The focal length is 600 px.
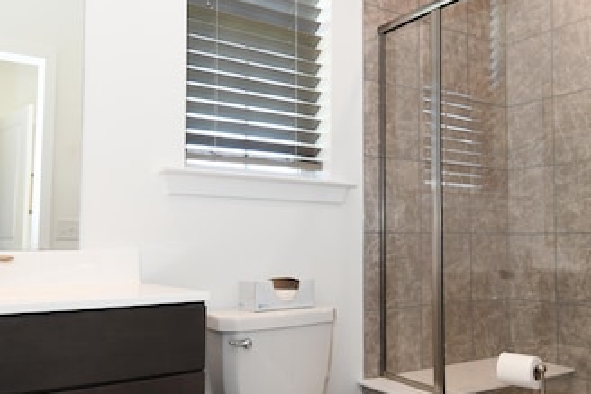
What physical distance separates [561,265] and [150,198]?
1320 mm

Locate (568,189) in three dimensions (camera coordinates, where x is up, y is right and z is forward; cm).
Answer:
(2, 86, 182)

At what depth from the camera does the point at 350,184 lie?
2355 millimetres

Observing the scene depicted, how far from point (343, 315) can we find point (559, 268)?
32.8 inches

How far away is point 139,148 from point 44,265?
0.45 meters

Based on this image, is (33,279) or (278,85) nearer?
(33,279)

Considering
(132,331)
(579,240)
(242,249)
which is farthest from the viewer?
(242,249)

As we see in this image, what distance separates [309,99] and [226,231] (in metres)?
0.64

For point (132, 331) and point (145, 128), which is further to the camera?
point (145, 128)

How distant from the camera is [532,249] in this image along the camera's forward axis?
1977 millimetres

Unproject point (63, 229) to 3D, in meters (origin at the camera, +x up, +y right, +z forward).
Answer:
(-0.10, -0.66, 1.83)

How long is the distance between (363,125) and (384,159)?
165 millimetres

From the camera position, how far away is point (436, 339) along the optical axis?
2228 millimetres

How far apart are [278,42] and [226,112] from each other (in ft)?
1.21

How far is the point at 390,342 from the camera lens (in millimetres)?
2364

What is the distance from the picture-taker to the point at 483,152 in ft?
7.15

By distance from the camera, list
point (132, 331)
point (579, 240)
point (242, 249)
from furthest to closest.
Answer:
1. point (242, 249)
2. point (579, 240)
3. point (132, 331)

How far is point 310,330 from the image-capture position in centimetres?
192

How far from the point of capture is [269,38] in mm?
2295

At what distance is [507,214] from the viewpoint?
2.08m

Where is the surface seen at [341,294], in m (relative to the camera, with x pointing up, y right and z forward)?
(-0.38, 0.18, 2.32)

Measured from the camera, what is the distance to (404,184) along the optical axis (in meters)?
2.38

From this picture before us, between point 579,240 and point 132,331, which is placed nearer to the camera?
point 132,331
